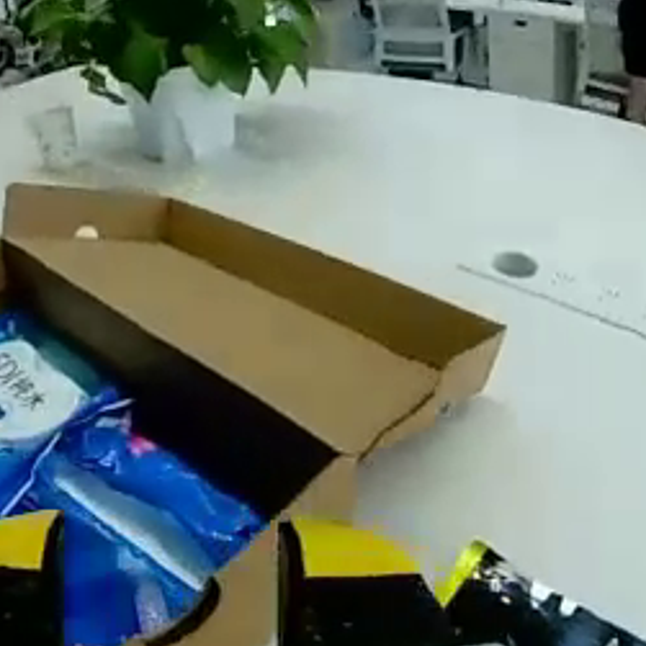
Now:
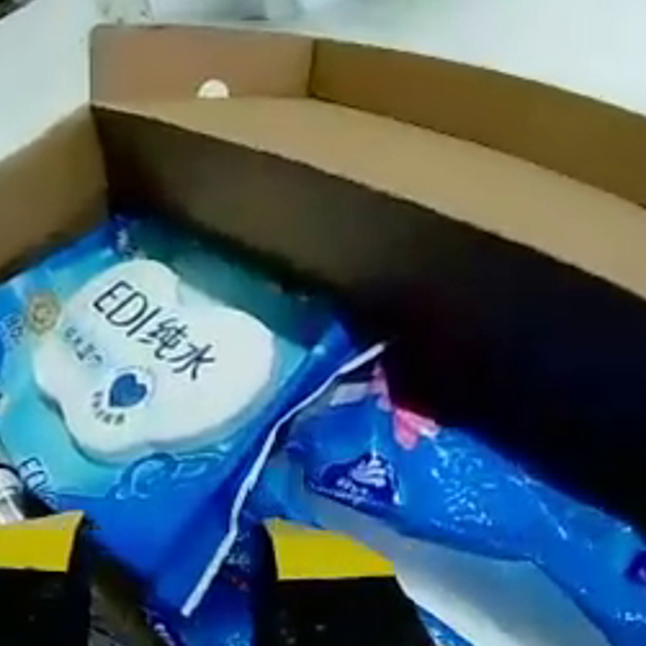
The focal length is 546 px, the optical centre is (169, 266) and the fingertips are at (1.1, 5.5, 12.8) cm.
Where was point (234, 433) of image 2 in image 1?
[45, 438]
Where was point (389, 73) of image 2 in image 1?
[213, 232]
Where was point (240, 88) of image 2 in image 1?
[107, 232]
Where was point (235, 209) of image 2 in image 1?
[75, 319]
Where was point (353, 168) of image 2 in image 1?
[140, 312]
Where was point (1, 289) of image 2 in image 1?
out of view
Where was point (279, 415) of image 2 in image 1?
[63, 427]
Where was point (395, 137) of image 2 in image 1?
[194, 284]
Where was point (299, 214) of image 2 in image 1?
[109, 329]
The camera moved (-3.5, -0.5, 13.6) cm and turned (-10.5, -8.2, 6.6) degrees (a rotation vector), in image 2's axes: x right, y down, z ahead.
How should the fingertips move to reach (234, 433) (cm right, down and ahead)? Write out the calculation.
Match in image 1: (45, 438)
Lens distortion: too large to triangulate
Depth ≈ 15.2 cm
Right of the camera ≈ 1.9 cm
Down from the camera ≈ 4.8 cm
From the fingertips = (right, down, depth) - fingertips = (1.9, 4.8, 15.2) - (1.1, 5.5, 12.8) = (0.8, -0.7, 2.4) cm
Between the fingers? no
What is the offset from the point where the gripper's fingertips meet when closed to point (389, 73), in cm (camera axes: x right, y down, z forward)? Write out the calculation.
Match in image 1: (213, 232)
Lens distortion: too large to triangulate
Depth ≈ 26.9 cm
Right of the camera ≈ 12.1 cm
Down from the camera ≈ -10.6 cm
From the fingertips = (right, down, depth) - fingertips = (12.1, -10.6, 26.9) - (1.1, 5.5, 12.8) = (11.0, -16.1, 14.1) cm
Between the fingers? no
